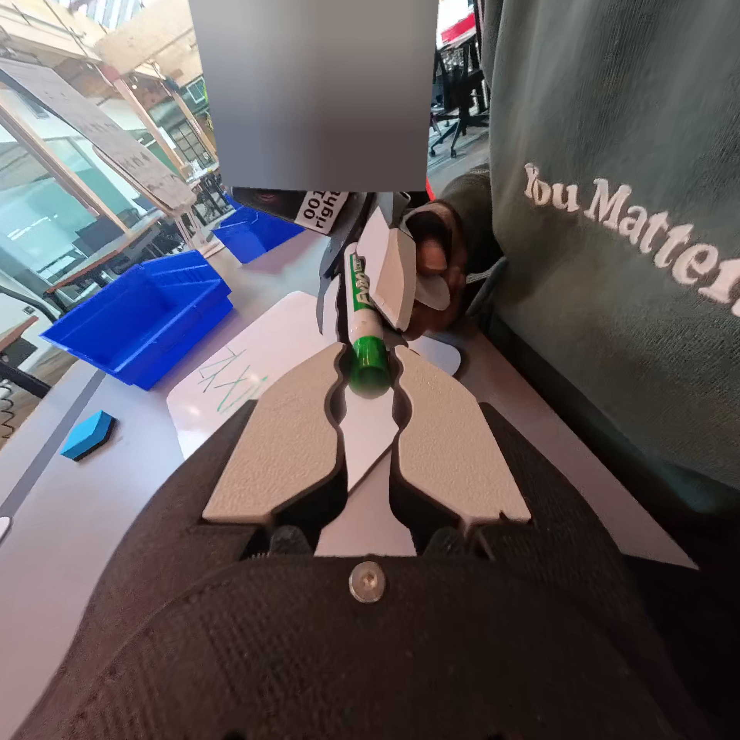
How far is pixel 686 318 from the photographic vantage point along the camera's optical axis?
103 mm

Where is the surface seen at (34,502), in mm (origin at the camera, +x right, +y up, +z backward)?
(-400, -158, -369)

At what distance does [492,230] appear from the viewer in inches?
9.83

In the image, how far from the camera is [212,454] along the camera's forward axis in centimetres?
7.6

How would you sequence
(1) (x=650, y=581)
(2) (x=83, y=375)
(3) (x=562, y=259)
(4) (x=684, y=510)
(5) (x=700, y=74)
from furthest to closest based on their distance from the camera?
(2) (x=83, y=375)
(3) (x=562, y=259)
(4) (x=684, y=510)
(1) (x=650, y=581)
(5) (x=700, y=74)

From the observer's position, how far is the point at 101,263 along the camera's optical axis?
8.712 ft

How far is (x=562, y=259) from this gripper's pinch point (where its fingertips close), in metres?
0.117

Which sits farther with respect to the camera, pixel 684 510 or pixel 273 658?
pixel 684 510

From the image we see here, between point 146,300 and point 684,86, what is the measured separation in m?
0.796

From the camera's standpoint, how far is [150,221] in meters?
3.355

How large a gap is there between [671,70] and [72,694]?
7.70 inches

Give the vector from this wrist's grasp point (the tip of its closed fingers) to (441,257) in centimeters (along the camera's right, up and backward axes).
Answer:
(4.1, 5.5, -3.3)

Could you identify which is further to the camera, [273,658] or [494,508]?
[494,508]

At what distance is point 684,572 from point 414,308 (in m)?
0.179

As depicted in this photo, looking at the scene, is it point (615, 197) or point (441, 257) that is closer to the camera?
point (615, 197)

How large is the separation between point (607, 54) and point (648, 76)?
0.017 meters

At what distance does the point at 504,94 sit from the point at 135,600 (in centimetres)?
25.7

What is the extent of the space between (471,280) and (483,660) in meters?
0.275

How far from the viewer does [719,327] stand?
3.77 inches

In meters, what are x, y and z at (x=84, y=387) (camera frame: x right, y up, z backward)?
(-0.532, -0.033, -0.578)

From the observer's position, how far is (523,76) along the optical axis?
6.14 inches

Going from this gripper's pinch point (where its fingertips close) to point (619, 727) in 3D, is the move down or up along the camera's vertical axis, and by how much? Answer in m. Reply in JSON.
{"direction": "down", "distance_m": 0.052}

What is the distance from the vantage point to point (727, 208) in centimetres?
8.9

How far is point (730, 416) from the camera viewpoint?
4.04 inches

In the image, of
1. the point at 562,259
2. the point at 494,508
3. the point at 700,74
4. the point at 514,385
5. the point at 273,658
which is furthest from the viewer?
the point at 514,385

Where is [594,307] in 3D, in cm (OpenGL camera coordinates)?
(10.6, 3.0, -14.7)

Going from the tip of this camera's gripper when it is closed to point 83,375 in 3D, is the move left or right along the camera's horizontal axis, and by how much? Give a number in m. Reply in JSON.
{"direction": "left", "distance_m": 0.582}
